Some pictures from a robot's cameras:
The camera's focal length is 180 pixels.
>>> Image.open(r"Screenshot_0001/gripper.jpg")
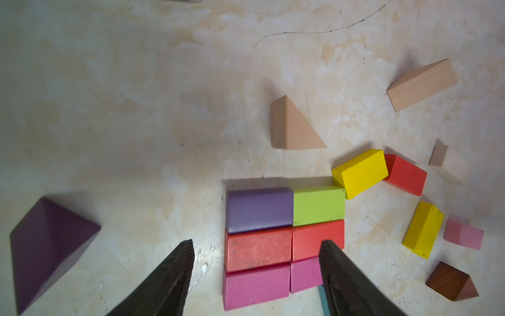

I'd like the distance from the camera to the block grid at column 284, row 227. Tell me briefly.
Looks like 165 mm.
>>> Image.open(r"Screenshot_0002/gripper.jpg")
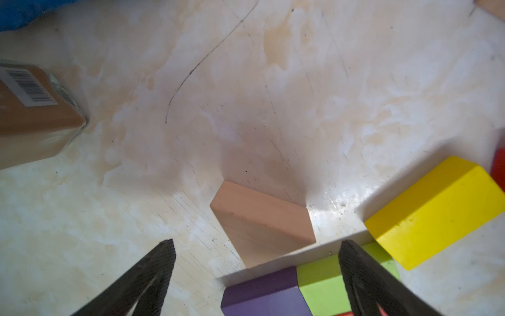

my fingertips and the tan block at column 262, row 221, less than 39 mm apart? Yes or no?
Yes
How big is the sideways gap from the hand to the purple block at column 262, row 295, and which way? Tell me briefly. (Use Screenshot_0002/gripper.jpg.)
6 mm to the right to line up with the purple block at column 262, row 295.
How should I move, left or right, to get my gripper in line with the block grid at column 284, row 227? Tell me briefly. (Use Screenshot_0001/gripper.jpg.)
The answer is right.
